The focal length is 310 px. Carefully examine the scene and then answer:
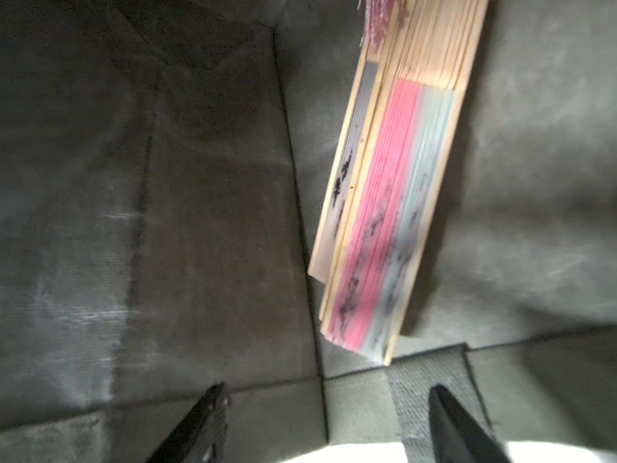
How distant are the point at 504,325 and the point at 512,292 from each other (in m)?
0.01

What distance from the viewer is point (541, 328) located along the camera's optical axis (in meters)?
0.10

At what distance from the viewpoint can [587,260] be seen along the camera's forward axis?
0.287 feet

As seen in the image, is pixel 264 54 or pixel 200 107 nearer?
pixel 200 107

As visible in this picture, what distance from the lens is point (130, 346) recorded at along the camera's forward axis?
0.11 meters

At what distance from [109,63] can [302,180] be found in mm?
117

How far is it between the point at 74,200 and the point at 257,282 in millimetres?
82

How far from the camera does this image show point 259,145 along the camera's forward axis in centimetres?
20.2

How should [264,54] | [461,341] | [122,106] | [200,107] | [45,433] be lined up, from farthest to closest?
1. [264,54]
2. [200,107]
3. [122,106]
4. [461,341]
5. [45,433]

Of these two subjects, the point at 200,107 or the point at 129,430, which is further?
the point at 200,107

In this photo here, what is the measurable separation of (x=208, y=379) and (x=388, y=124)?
12.7 cm

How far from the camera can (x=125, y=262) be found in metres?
0.12

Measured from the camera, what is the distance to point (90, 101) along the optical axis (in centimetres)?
14.3

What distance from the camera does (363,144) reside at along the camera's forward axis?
0.481 feet

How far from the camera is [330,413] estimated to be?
0.18 metres

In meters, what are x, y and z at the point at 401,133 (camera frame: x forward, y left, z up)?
(0.133, -0.041, 0.041)

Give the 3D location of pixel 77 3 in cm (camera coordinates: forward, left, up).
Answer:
(16.0, 11.6, 10.7)

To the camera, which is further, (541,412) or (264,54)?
(264,54)

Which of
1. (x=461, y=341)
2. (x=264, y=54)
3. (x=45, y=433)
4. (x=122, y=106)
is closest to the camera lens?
(x=45, y=433)

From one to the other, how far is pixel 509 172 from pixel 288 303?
0.12m

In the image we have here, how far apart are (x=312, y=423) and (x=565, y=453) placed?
0.343 ft

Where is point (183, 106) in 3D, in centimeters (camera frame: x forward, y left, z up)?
(17.5, 6.9, 6.5)

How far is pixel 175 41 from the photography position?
193 mm
